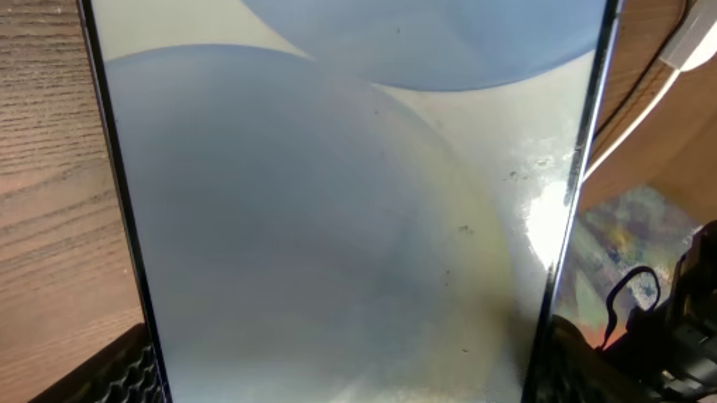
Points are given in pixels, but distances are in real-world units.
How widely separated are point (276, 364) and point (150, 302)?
0.027 meters

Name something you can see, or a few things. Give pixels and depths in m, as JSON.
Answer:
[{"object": "phone", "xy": [343, 216], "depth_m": 0.079}]

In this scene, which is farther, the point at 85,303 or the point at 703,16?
the point at 703,16

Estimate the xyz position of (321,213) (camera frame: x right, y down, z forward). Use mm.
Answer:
(-6, 2, 78)

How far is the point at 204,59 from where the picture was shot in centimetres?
6.6

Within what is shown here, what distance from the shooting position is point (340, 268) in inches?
3.25

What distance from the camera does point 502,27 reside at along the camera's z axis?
6.7 cm

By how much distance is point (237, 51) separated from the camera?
66mm

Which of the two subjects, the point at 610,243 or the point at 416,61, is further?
the point at 610,243

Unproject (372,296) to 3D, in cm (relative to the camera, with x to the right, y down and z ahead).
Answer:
(0.2, 1.8, 8.6)

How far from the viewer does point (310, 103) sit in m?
0.070

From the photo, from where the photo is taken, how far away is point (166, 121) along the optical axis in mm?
69

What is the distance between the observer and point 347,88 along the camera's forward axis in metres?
0.070

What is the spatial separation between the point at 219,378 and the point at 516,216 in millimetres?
65

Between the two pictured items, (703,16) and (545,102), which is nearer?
(545,102)

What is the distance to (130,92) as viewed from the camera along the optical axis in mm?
67

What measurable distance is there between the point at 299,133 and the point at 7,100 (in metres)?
0.140

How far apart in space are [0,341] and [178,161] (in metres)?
0.239
